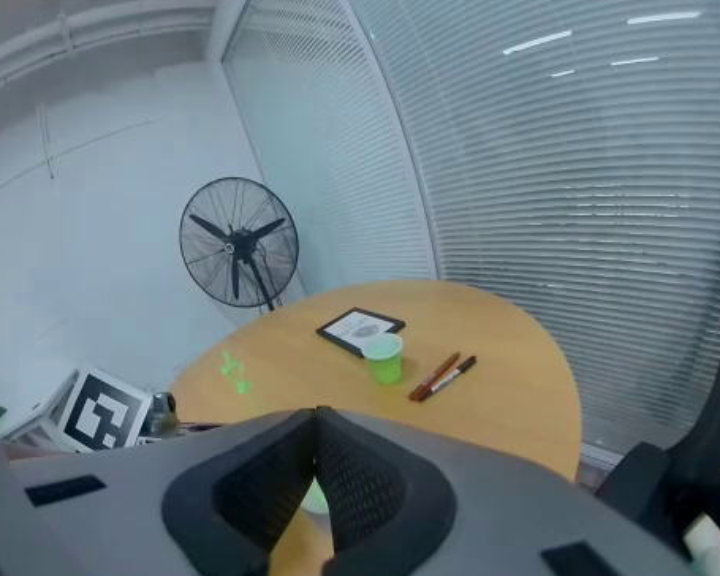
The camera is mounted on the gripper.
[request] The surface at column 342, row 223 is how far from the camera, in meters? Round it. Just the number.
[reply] 1.16
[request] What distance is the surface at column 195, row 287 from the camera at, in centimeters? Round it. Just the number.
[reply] 140
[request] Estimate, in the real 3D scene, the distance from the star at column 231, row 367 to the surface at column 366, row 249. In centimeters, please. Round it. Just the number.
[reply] 78
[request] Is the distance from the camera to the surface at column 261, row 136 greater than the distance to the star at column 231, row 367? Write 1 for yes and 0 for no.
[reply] 1
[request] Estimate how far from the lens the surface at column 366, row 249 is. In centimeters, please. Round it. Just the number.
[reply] 113
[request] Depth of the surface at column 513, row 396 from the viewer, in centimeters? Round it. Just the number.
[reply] 34
